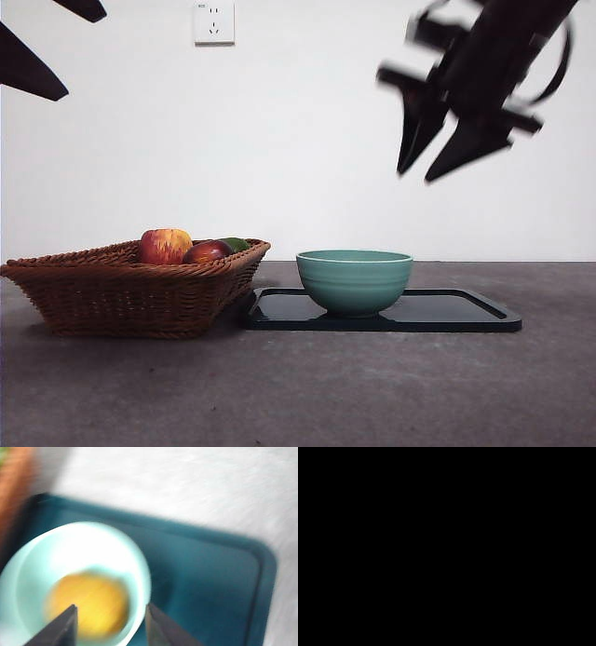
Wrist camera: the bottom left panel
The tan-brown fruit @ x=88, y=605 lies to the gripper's left.
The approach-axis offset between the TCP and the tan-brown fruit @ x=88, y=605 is 4 inches.
